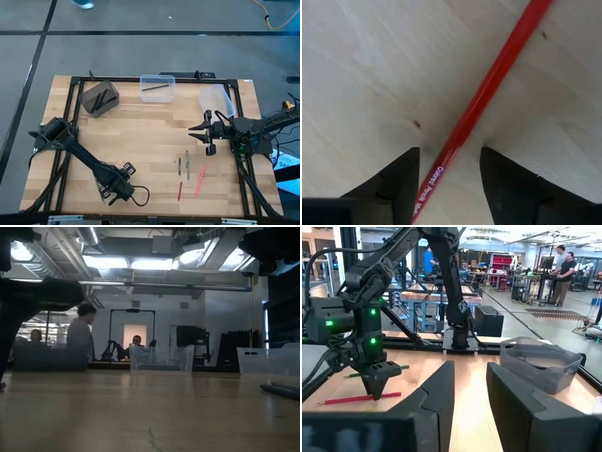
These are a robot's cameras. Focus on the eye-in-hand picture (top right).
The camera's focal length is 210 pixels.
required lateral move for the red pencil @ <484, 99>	right
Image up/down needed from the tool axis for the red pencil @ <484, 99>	up
